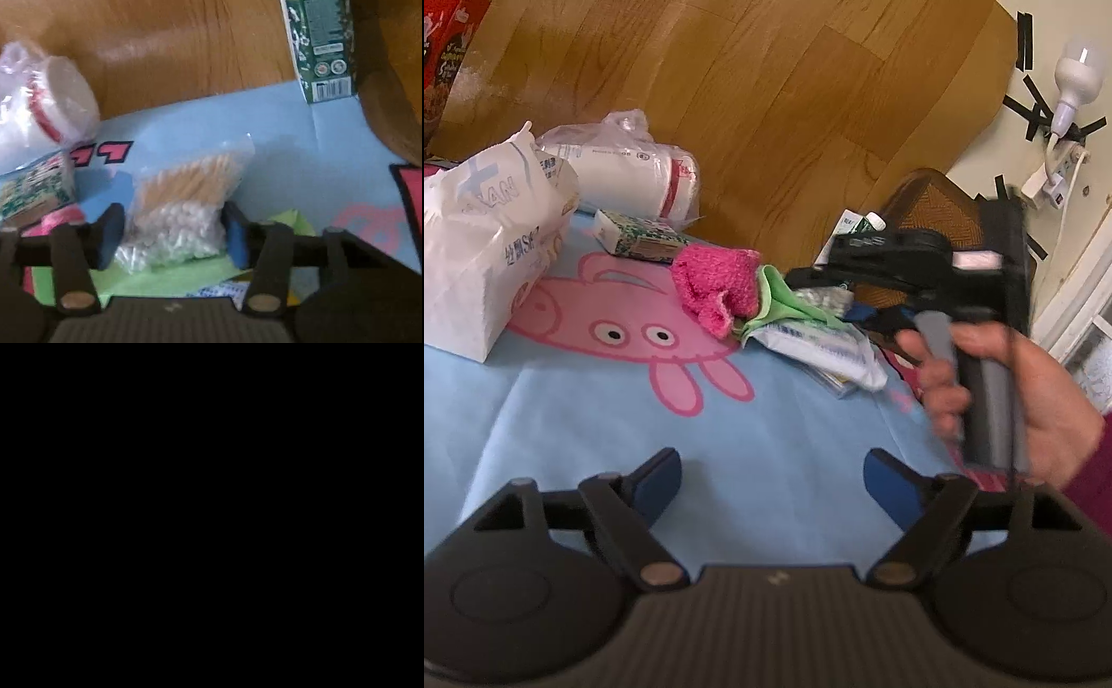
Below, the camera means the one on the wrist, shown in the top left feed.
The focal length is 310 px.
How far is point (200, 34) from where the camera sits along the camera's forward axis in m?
0.297

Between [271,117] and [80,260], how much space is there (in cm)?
19.1

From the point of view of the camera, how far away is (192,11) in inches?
11.06

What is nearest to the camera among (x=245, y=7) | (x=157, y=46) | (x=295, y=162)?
(x=295, y=162)

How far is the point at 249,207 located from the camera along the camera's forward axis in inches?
7.35

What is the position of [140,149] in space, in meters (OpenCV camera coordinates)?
(-0.056, -0.017, 0.249)

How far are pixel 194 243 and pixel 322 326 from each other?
0.246 feet

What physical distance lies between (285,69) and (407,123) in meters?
0.137

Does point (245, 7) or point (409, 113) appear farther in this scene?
point (245, 7)

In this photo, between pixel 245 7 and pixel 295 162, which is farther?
pixel 245 7

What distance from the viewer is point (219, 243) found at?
0.411 feet

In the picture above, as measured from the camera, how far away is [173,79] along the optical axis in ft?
1.076

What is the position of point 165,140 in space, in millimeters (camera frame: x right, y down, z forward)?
(-36, -24, 248)

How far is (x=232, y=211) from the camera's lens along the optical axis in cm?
12.3

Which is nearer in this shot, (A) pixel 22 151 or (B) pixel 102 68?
(A) pixel 22 151

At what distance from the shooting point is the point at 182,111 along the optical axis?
0.267 metres

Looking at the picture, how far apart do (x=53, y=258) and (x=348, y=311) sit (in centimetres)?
7.0

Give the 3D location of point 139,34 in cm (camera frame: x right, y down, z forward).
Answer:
(-7.4, -14.5, 30.6)

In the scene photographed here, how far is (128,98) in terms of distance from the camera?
0.319 metres

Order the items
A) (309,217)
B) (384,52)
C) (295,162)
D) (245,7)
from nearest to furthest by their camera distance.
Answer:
(309,217)
(295,162)
(384,52)
(245,7)

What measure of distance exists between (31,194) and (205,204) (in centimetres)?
16.4

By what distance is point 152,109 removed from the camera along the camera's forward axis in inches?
11.21

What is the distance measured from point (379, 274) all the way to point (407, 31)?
0.880 ft
